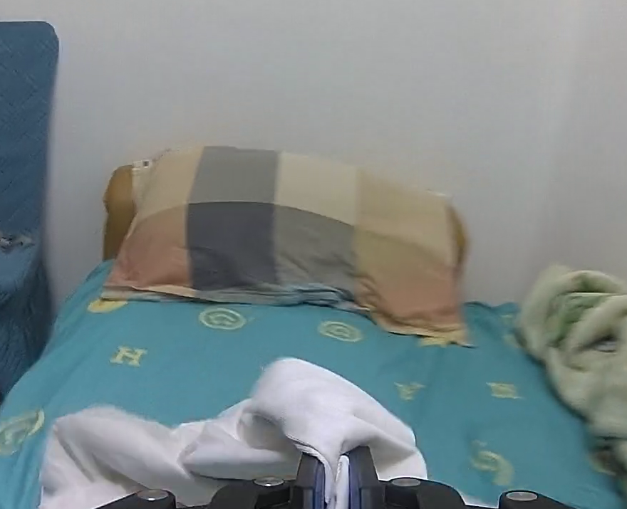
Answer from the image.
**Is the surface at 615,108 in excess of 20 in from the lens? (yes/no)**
yes

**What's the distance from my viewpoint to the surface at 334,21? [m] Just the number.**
1.183

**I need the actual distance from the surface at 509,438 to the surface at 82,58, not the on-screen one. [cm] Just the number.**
117.9

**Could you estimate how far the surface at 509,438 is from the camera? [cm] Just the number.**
66.1

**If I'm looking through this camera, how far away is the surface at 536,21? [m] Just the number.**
1.250

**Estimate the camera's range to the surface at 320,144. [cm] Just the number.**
124.5

